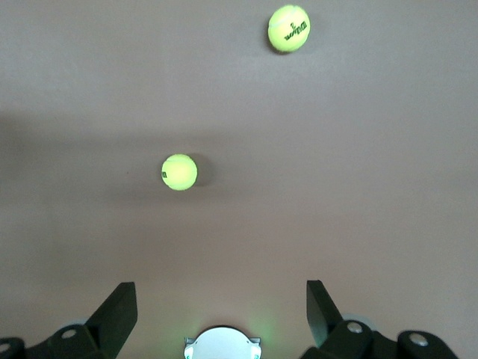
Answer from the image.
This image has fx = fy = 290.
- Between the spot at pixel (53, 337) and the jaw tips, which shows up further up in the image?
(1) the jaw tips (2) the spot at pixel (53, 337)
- 1
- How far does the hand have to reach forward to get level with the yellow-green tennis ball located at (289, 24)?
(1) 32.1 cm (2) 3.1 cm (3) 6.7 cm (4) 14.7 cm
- 1
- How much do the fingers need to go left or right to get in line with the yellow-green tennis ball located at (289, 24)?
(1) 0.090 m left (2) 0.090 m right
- 2
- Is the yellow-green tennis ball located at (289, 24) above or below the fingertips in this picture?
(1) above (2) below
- 1
